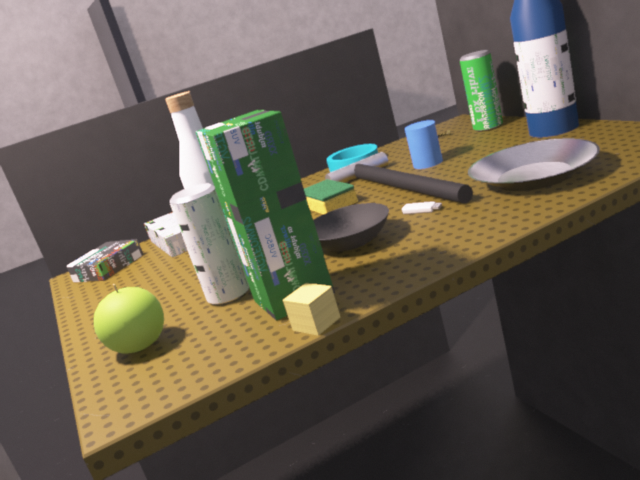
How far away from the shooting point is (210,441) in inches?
60.98

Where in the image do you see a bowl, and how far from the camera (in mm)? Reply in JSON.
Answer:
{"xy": [350, 224], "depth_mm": 836}

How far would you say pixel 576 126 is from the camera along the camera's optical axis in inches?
38.99

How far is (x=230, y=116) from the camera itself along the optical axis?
4.620 feet

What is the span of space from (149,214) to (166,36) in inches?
121.46

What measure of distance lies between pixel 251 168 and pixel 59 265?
2.833 feet

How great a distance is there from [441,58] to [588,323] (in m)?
4.02

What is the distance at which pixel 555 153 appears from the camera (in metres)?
0.87

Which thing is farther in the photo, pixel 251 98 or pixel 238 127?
pixel 251 98

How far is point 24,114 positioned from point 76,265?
3403mm

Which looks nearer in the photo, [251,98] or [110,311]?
[110,311]

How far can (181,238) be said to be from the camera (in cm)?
95.0

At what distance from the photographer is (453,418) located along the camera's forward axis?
5.064 feet

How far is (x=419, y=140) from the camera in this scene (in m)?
1.00

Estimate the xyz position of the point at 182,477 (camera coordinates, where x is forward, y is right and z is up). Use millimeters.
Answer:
(1536, -334, -578)

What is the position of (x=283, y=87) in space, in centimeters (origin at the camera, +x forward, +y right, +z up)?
(144.7, -8.4, 35.0)

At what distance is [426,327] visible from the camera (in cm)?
176.6

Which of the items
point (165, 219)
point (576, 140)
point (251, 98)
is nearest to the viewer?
point (576, 140)
